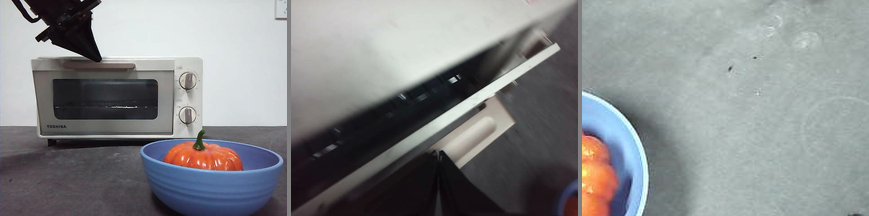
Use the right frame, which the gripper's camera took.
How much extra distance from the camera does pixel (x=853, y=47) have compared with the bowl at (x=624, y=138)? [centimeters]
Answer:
8.3
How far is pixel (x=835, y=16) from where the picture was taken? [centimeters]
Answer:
43.3
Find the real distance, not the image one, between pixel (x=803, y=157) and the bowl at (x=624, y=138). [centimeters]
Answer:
13.3
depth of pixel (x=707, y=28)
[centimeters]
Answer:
42.3
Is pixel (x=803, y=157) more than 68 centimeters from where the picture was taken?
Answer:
nope
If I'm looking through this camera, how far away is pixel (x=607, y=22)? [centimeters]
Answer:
42.2
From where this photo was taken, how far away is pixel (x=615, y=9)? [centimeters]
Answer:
42.8
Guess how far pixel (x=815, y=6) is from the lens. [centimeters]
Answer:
43.7
